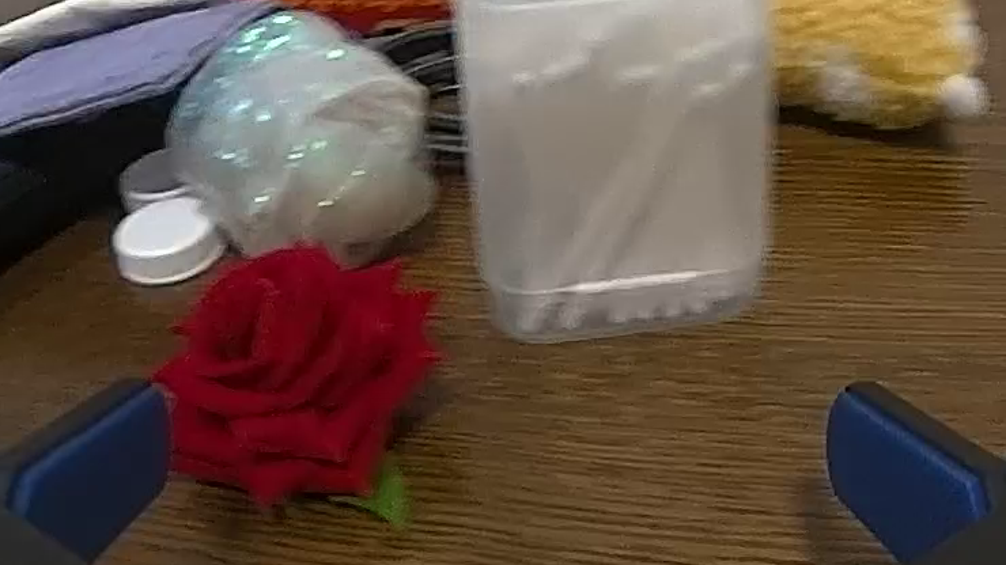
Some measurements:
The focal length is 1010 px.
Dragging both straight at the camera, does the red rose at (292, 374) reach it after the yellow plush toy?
No
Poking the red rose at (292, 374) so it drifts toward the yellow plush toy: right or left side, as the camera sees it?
Left
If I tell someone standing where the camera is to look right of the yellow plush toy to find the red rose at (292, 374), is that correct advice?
No
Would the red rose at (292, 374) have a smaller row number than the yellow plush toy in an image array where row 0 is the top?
No
